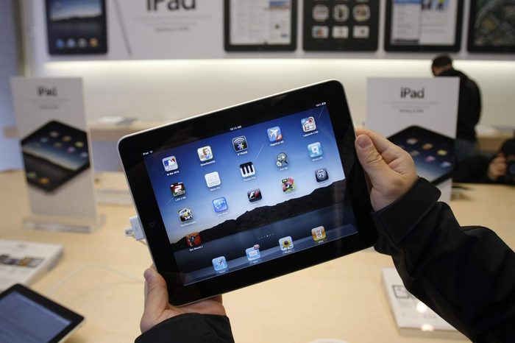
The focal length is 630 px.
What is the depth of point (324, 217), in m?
0.688
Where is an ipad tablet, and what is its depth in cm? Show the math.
Position in the image: (251, 191)
Edge pixels: (143, 222), (357, 160)
Apparent size = √((357 - 143)² + (222 - 160)²) = 223 px
Real size ≈ 24.0 cm
Distance from the camera = focal length × real size / apparent size = 630 × 24.0 / 223 = 67.8 cm
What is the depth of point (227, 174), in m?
0.681
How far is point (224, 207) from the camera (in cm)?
68.2
